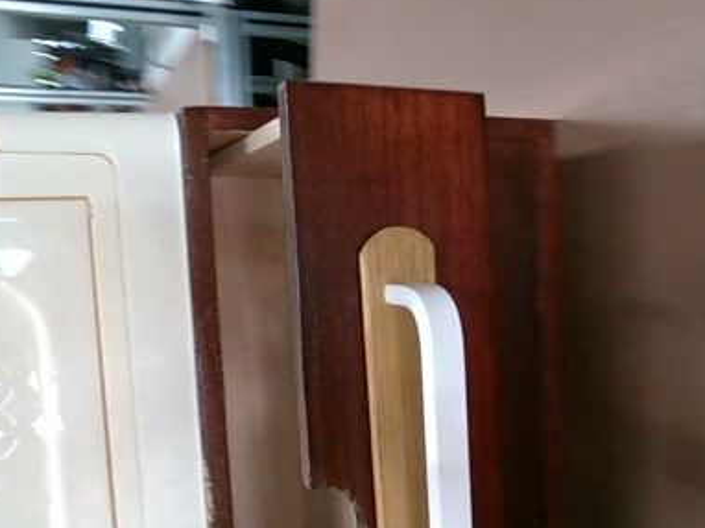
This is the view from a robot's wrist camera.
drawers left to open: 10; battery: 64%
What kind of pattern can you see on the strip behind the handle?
It has a light wood grain running along its length.
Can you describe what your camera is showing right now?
A close view of a dark wooden front with a curved handle mounted on a lighter strip, next to a glossy cream panel and a plain wall, with a blurry metal frame behind.
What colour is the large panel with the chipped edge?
Dark reddish brown
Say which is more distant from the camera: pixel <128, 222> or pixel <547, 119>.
Pixel <547, 119>.
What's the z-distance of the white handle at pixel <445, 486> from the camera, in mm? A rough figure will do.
About 224 millimeters.
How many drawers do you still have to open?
I still have 10 drawers to open.
